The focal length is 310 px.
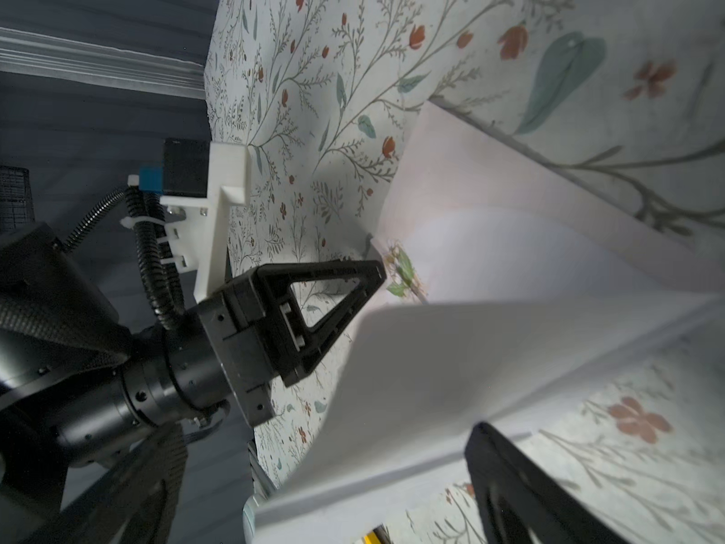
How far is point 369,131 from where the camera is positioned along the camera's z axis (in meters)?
0.202

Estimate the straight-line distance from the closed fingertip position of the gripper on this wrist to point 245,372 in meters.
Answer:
0.064

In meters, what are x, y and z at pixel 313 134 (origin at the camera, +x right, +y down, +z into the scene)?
(-0.044, -0.111, 0.258)

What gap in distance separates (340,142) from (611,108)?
0.162 m

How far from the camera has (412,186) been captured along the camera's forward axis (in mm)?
179

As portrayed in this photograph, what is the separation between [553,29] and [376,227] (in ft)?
0.401

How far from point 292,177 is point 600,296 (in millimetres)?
259

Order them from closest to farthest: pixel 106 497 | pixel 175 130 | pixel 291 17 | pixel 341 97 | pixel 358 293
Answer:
pixel 106 497, pixel 358 293, pixel 341 97, pixel 291 17, pixel 175 130

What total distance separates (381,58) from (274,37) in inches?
7.04

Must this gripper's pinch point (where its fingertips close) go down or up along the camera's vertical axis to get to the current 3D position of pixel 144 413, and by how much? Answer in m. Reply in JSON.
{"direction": "down", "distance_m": 0.022}

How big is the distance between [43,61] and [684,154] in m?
0.803

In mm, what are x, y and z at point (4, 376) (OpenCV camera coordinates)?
(-155, 43, 115)

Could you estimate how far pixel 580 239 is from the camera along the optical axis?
120 mm

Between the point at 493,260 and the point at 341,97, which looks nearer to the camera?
the point at 493,260

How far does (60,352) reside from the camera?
0.412 ft

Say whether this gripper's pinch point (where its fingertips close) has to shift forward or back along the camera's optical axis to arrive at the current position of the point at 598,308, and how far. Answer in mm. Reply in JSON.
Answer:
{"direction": "forward", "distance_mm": 21}

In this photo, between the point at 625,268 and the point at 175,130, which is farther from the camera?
the point at 175,130

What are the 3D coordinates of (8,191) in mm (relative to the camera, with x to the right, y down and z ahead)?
(-564, -121, 418)

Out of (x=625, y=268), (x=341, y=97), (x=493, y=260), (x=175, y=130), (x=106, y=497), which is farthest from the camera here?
(x=175, y=130)

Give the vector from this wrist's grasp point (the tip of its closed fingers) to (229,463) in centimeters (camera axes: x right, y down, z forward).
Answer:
(-26.3, 32.0, 51.2)

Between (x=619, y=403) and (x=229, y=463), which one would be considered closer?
(x=619, y=403)

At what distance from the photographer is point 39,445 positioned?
14.0 centimetres

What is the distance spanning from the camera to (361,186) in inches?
8.49

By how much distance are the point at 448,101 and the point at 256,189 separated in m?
0.301

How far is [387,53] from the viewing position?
181 millimetres

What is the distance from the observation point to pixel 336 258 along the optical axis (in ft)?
0.833

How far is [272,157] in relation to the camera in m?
0.337
